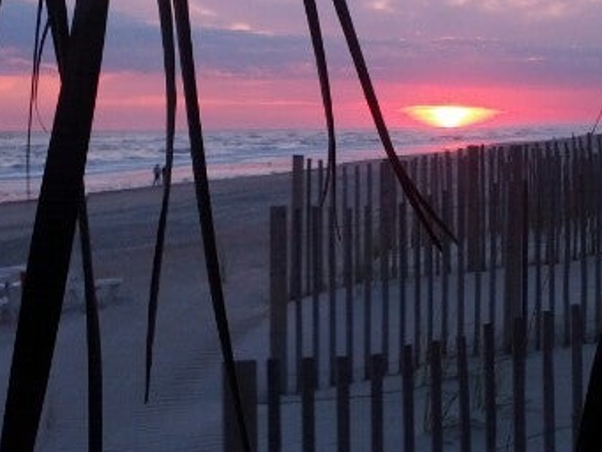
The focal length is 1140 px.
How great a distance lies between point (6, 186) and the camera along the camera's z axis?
123 ft

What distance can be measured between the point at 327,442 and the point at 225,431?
3.43 meters

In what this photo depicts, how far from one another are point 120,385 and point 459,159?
3450mm

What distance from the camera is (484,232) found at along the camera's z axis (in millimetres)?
9372

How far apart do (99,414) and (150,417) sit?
307 inches

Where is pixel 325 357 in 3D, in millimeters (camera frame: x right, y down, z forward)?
(201, 1049, 9229)

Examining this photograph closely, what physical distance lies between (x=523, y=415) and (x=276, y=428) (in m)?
1.03

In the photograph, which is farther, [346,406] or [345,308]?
[345,308]

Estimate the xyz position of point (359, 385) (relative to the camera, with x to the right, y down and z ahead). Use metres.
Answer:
(0.43, 1.16, 8.37)

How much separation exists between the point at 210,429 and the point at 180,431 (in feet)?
0.70

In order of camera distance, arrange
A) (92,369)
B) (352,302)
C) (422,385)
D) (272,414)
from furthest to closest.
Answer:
(352,302)
(422,385)
(272,414)
(92,369)

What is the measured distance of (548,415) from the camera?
440cm

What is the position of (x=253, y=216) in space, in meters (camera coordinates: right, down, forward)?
(-0.98, -0.21, 23.82)

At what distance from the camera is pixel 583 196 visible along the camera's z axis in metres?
9.90

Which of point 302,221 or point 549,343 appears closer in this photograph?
point 549,343

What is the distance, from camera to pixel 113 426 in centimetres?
822

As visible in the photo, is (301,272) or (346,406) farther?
(301,272)

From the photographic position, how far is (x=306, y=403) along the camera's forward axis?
404 centimetres

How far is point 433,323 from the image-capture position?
902 cm

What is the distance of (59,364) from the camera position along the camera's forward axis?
995 centimetres

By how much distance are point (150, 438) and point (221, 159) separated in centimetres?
4638

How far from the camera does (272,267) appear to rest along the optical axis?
8.67 meters

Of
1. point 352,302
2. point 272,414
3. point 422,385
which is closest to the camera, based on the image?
point 272,414
